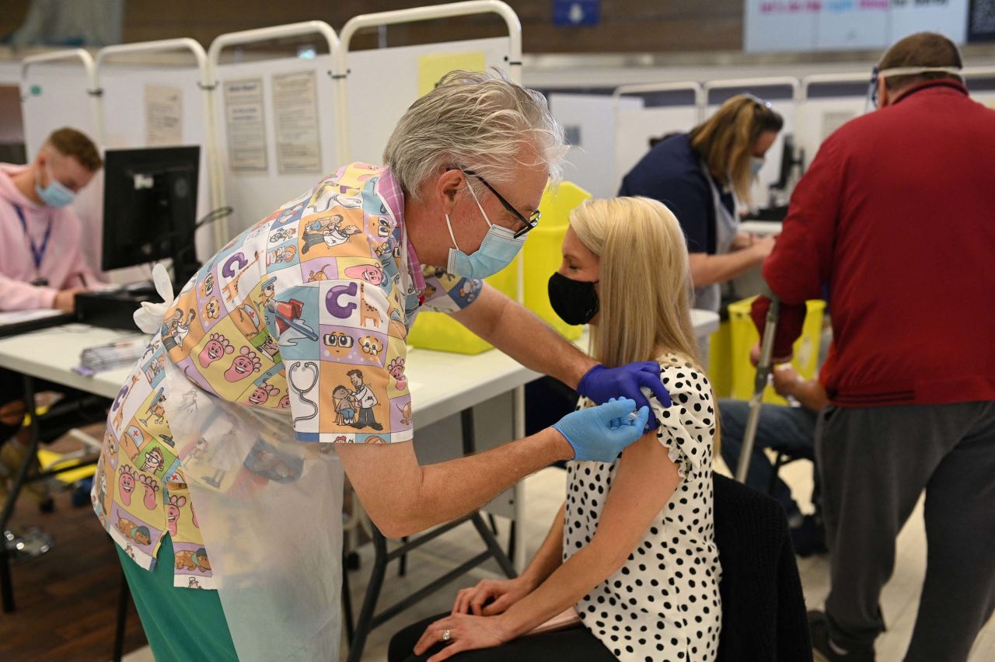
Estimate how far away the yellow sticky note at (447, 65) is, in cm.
225.2
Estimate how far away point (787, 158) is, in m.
5.17
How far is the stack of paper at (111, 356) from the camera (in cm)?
216.4
